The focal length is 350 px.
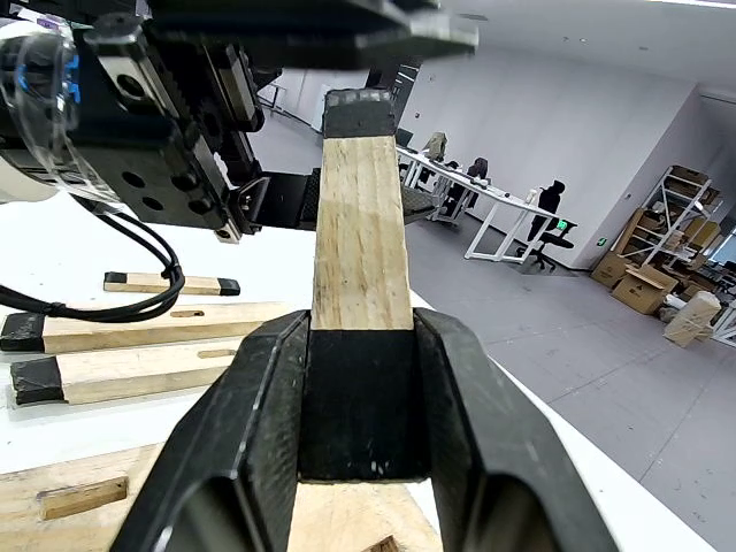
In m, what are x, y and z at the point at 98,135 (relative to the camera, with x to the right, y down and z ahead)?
(-0.081, -0.049, 0.106)

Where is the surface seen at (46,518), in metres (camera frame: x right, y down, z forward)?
(-0.166, 0.115, 0.178)

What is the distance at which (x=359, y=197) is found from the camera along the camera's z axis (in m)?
0.119

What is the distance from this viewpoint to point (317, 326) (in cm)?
9.4

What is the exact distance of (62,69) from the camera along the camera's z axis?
11.6cm

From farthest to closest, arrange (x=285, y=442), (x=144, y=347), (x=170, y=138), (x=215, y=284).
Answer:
(x=215, y=284) → (x=144, y=347) → (x=170, y=138) → (x=285, y=442)

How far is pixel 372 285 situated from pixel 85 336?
28.3cm

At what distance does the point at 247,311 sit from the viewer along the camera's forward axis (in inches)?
14.55

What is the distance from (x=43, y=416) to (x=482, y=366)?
292 mm

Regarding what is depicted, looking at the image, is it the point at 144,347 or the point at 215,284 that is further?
the point at 215,284

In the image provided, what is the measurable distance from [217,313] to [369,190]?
0.909ft

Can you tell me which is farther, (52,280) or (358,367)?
(52,280)

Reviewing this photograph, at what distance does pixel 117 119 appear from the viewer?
0.106m

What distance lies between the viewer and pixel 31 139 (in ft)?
0.412

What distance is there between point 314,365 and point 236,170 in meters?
0.110

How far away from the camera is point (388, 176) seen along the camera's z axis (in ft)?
0.402

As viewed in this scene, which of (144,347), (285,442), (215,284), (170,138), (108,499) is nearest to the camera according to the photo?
(285,442)

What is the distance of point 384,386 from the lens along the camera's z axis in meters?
0.086

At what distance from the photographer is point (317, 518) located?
0.213 meters

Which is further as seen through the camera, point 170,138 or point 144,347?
point 144,347

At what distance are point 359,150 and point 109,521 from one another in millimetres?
224

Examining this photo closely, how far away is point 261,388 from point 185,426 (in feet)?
0.043

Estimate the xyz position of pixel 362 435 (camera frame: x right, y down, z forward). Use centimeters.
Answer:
(0.0, 3.2, 8.0)
